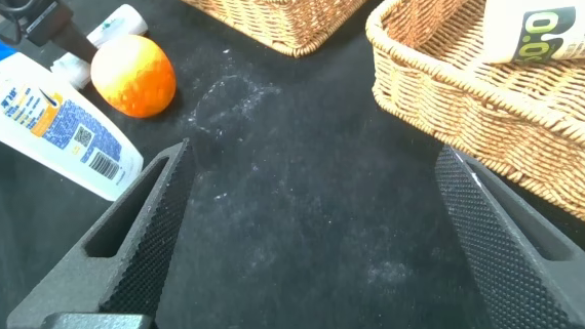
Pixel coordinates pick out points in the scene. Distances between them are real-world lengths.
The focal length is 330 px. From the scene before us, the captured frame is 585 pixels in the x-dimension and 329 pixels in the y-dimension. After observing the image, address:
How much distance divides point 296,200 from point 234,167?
0.066 meters

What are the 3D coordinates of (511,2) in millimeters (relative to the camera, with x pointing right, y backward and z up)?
(145, -222, 108)

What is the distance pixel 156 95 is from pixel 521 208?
0.313 m

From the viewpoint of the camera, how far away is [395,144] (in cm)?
25.4

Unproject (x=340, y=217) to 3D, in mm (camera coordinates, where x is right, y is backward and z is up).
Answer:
(34, -236, -38)

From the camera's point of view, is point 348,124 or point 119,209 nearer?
point 119,209

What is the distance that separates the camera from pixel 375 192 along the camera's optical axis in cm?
23.9

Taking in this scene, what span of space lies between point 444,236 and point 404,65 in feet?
0.372

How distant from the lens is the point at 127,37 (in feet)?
1.027

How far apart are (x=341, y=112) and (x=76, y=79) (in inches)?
12.76

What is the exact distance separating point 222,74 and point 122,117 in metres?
0.120

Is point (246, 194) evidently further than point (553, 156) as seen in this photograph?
Yes

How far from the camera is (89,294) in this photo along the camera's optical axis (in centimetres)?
6.7

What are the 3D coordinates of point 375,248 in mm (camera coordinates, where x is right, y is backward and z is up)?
(54, -218, -55)

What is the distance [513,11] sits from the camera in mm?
220

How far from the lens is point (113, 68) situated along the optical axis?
29.8cm

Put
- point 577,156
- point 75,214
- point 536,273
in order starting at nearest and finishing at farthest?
point 536,273 → point 577,156 → point 75,214

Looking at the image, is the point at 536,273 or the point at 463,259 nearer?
the point at 536,273

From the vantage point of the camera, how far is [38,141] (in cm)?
22.8

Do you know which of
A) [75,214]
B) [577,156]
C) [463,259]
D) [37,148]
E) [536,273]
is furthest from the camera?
[75,214]

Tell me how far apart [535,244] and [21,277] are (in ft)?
1.215

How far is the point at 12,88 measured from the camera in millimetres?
211

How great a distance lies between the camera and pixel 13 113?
212mm
